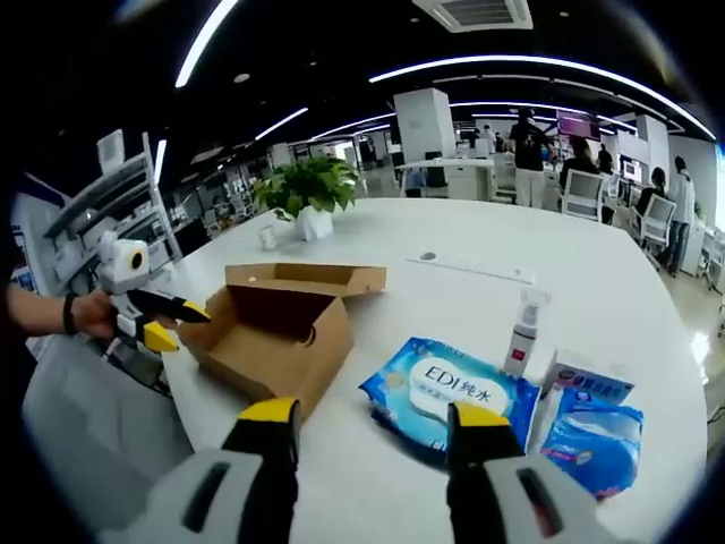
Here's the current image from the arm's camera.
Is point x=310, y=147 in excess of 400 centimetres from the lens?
Yes
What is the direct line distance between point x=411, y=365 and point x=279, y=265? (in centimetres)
43 centimetres
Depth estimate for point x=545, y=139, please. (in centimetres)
169 centimetres
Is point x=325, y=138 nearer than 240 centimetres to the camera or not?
No
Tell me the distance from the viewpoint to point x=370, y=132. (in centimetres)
536 centimetres
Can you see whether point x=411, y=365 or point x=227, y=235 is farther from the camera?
Point x=227, y=235
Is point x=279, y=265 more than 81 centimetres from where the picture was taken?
No
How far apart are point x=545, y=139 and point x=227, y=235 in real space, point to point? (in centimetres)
318 centimetres
